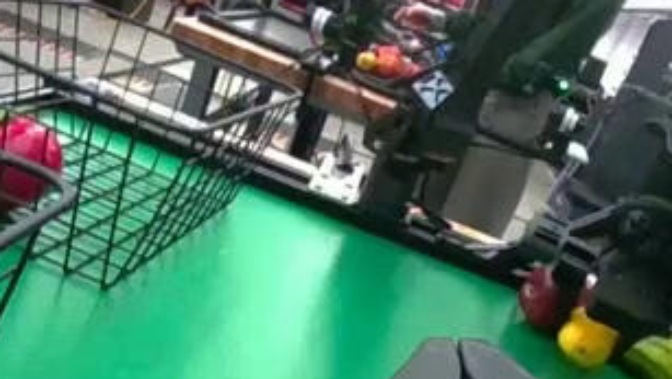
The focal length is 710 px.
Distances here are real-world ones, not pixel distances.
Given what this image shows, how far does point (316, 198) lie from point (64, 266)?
0.33 metres

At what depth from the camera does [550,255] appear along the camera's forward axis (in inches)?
28.66

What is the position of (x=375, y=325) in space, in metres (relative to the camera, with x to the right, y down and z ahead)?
(0.031, 0.105, 0.543)

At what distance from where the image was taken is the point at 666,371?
60.3 centimetres

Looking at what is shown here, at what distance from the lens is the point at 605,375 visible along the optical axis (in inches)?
23.71

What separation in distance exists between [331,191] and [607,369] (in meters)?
0.33

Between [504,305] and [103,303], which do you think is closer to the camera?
[103,303]

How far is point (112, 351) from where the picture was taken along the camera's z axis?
39.9cm

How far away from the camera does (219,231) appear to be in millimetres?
613

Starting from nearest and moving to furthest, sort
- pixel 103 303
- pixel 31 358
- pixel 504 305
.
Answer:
pixel 31 358, pixel 103 303, pixel 504 305

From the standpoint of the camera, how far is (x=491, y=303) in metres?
0.68

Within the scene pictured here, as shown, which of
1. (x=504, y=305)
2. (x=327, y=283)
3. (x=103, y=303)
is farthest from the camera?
(x=504, y=305)

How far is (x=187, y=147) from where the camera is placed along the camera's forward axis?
764mm

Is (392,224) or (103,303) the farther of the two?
(392,224)

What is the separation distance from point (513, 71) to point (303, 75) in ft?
3.61

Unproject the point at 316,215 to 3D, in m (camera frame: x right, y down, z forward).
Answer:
(-0.019, 0.028, 0.739)

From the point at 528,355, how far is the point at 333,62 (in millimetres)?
1331

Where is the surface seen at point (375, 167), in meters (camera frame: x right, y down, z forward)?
(0.044, -0.022, 0.759)

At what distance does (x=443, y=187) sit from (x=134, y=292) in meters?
0.41

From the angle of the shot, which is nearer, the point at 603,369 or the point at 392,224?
the point at 603,369

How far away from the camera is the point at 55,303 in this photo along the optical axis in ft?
1.40

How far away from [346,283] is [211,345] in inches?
7.21

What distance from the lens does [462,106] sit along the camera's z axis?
707 millimetres
